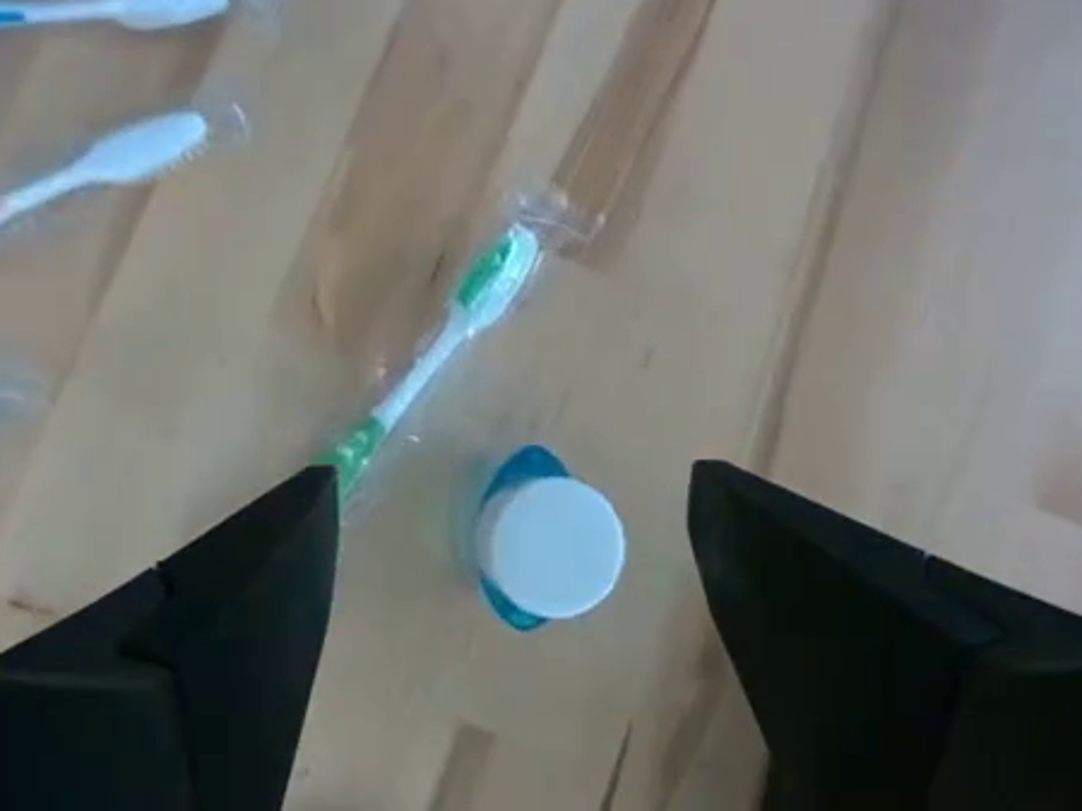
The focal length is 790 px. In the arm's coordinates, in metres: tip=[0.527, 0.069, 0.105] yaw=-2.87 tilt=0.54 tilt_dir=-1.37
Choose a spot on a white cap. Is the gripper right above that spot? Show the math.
White cap: at (551, 533)
Where the gripper would land: (518, 505)
Error right in the image: about 0.005 m
Error up in the image: about -0.004 m
Image right, in the arm's axes = (cos(yaw), sin(yaw)) = (cos(-2.87), sin(-2.87)) = (-0.963, -0.268)
Image up, in the arm's axes = (-sin(yaw), cos(yaw)) = (0.268, -0.963)
Move = error right * image right + error up * image up = 0.005 * (-0.963, -0.268) + (-0.004) * (0.268, -0.963) = (-0.006, 0.003) m
New position = tip + move = (0.527, 0.069) + (-0.006, 0.003) = (0.521, 0.072) m
Length of the move = sqrt((-0.006)^2 + 0.003^2) = 0.007 m
Lined up (within 0.02 m)? 0.007 < 0.02, so yes
